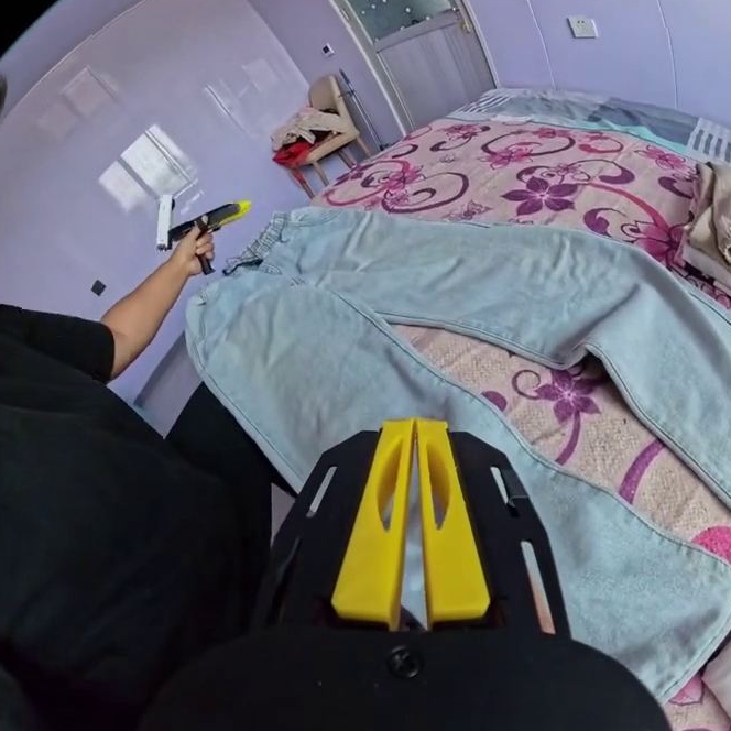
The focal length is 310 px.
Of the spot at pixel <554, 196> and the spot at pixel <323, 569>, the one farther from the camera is the spot at pixel <554, 196>.
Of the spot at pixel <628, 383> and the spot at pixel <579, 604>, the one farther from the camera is the spot at pixel <628, 383>.
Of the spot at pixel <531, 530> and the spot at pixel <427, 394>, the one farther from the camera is the spot at pixel <427, 394>.
